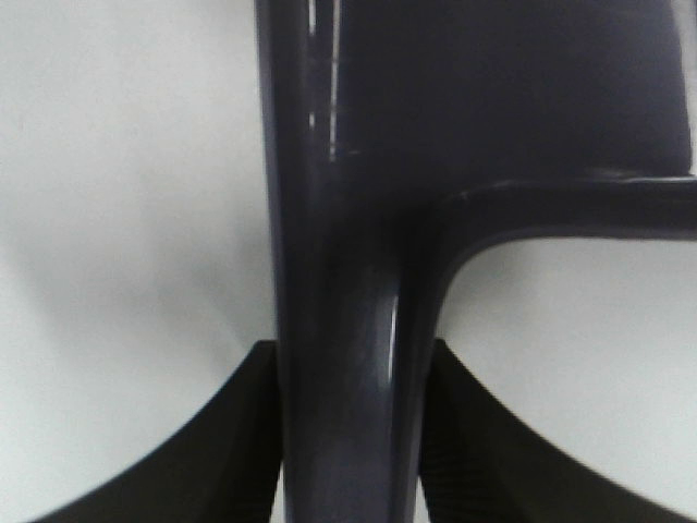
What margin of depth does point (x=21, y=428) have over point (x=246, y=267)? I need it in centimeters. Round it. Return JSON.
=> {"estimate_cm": 3}
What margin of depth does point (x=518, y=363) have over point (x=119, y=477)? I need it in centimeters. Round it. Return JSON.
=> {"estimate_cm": 6}
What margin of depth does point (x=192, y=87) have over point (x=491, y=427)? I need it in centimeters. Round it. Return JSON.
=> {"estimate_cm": 3}
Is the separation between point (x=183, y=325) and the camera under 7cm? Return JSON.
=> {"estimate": false}
